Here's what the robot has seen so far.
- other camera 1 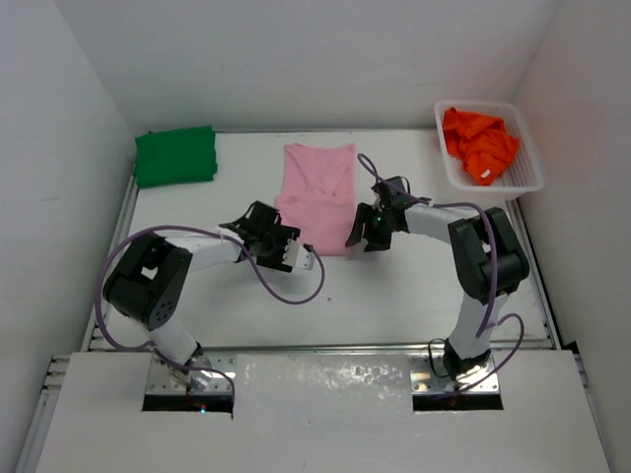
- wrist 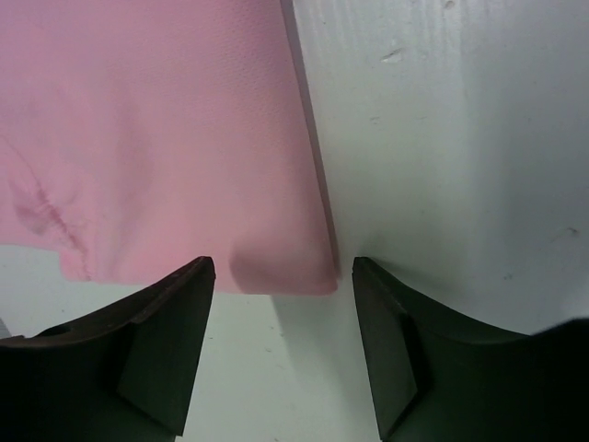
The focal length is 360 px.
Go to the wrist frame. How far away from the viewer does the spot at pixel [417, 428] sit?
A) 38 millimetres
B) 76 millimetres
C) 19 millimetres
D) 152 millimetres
B
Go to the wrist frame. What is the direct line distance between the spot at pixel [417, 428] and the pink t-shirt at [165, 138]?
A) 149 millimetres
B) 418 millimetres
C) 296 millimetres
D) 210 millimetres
A
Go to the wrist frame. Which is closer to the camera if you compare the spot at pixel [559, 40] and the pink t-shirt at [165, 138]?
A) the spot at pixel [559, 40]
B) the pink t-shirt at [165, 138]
A
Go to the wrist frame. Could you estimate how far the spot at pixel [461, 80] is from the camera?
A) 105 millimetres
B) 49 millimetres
A
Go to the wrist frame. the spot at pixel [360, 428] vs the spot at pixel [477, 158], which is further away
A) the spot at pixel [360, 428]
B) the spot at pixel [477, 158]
A
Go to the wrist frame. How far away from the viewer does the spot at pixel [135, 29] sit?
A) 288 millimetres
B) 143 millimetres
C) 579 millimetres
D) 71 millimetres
B
